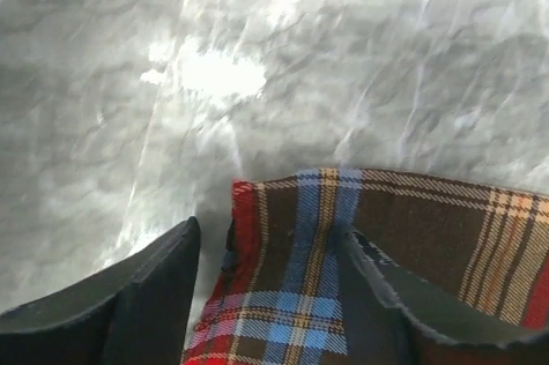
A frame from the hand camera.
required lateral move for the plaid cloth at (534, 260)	Right.
